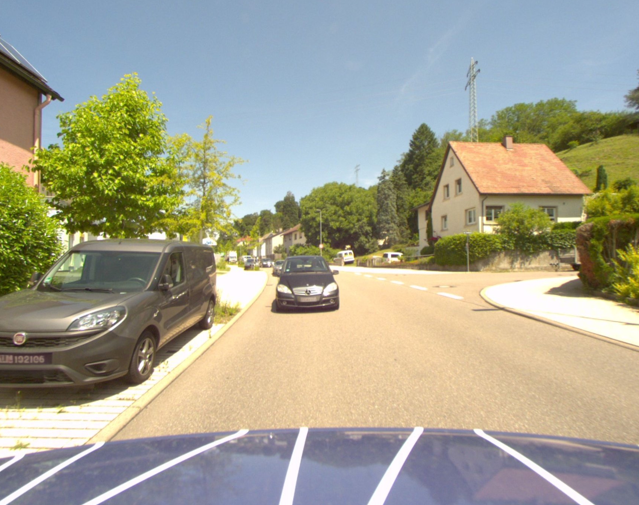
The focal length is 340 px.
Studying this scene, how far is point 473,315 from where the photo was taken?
894 cm

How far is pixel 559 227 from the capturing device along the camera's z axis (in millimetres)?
26859

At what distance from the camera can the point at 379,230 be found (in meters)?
54.2

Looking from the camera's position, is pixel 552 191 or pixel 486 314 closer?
pixel 486 314

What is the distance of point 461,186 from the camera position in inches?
1188

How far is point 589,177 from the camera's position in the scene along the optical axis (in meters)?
44.7

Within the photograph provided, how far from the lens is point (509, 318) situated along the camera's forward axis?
838cm

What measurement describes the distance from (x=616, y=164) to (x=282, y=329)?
55.9 meters

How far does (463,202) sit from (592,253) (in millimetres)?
19831

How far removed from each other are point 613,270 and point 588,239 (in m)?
1.12

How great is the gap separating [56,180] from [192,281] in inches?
324

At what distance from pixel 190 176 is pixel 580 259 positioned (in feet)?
38.6

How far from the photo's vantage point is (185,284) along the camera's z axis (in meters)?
5.58

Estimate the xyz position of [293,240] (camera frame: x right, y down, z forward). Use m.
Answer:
(-6.18, -2.65, 77.25)

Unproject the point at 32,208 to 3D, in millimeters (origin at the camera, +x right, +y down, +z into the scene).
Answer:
(-5799, -878, 6593)

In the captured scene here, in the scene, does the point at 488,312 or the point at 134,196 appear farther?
the point at 134,196

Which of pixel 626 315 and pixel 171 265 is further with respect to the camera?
pixel 626 315

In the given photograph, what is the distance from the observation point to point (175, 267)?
5280 mm

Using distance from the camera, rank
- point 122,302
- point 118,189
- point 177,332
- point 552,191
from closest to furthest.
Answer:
point 122,302 → point 177,332 → point 118,189 → point 552,191

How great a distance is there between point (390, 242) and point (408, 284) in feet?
121

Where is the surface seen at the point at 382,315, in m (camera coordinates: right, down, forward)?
(1.71, 1.73, 9.45)

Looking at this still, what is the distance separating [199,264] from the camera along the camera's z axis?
646 cm

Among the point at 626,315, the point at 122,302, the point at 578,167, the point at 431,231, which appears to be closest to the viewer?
the point at 122,302
